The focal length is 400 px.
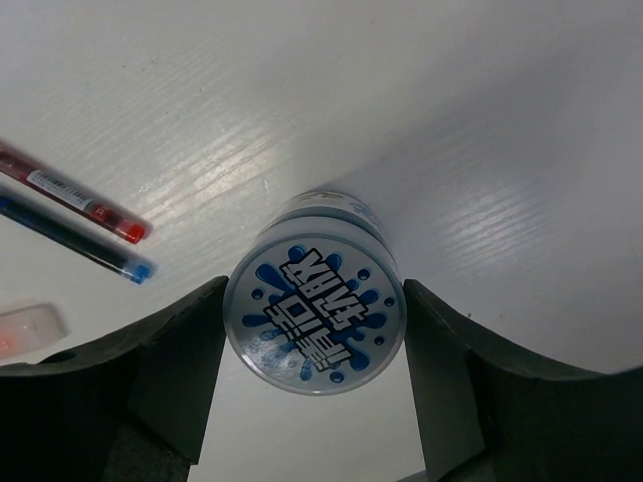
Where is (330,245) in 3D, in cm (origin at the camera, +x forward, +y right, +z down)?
(12.3, 0.0, 0.2)

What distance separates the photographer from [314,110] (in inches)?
7.14

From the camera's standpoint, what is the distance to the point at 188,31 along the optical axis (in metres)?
0.174

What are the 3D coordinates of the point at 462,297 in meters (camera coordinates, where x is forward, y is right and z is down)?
(0.205, 0.069, 0.031)

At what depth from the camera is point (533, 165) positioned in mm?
184

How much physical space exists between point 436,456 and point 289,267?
0.066m

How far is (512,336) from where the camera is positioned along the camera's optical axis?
8.28 inches

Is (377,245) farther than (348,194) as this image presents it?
No

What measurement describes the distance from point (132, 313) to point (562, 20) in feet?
0.829

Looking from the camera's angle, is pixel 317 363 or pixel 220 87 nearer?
pixel 317 363

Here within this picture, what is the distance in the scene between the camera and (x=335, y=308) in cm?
12.9

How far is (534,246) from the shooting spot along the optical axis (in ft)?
0.641

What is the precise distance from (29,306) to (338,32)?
0.219 m

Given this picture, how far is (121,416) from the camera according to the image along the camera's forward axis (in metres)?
0.071

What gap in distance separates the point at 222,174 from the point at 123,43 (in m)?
0.072

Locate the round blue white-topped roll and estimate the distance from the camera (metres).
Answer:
(313, 325), 0.131 metres

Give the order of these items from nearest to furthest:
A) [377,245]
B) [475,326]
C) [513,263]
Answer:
[475,326]
[377,245]
[513,263]

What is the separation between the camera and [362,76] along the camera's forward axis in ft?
0.578
